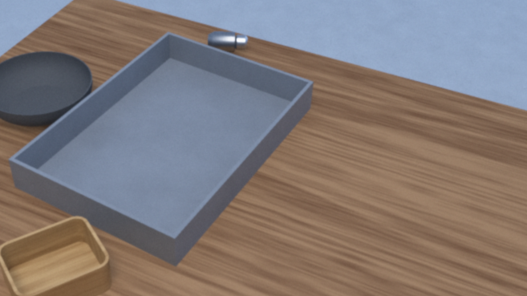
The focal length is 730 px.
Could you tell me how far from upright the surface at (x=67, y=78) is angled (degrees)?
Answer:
52°
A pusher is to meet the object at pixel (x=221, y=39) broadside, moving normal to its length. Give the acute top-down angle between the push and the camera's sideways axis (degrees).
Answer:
88°
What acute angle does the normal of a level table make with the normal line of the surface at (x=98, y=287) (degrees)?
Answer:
90°
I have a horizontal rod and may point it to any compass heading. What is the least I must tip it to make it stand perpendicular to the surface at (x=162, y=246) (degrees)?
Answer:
0°
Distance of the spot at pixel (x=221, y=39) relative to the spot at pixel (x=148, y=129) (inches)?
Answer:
6.2 inches
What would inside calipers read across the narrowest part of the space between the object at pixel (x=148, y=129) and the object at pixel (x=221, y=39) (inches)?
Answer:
1.2 inches
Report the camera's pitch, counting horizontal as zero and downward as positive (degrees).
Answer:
41°
